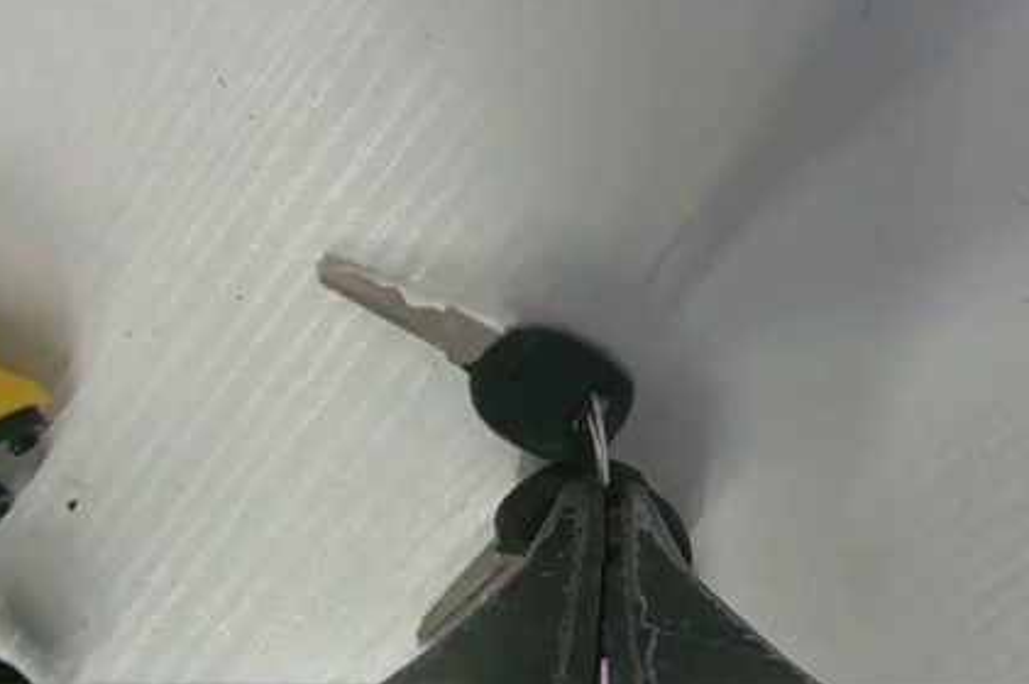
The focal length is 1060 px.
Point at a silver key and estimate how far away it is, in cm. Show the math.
Location: (443, 326)
Edges: (322, 263), (483, 350)
Size in pixels = sqrt((483 - 322)**2 + (350 - 263)**2) = 183 px
Real size ~ 2.9 cm
Distance = focal length * real size / size in pixels = 1060 * 2.9 / 183 = 16.8 cm
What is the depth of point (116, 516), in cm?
18.8
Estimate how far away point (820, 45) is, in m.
0.152
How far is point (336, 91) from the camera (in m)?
0.161
